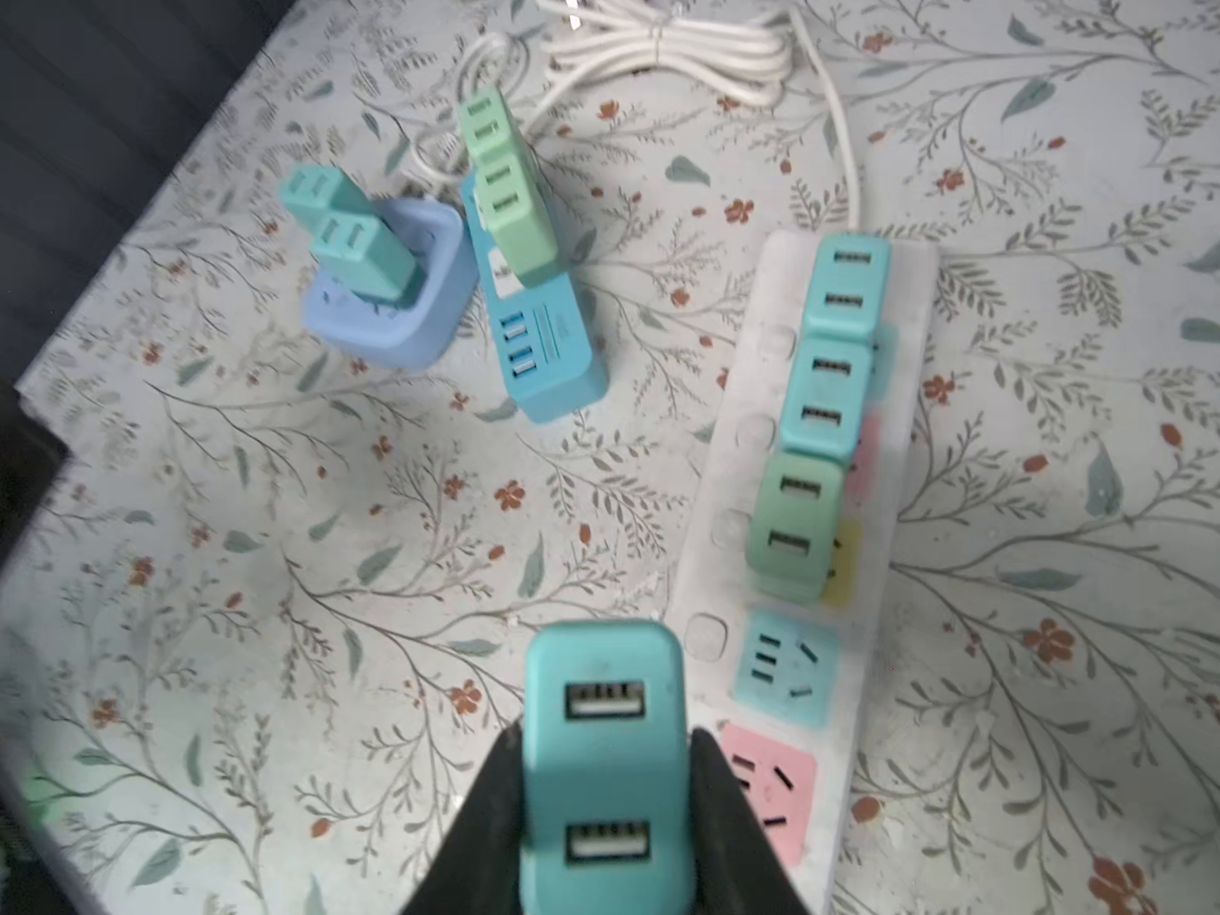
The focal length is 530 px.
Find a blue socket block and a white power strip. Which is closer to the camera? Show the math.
Blue socket block: pixel (608, 853), depth ≈ 7.7 cm
White power strip: pixel (712, 602), depth ≈ 21.3 cm
Depths: 7.7 < 21.3
Closer to the camera: blue socket block
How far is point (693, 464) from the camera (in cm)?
26.5
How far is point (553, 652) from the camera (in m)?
0.08
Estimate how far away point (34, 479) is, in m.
0.12
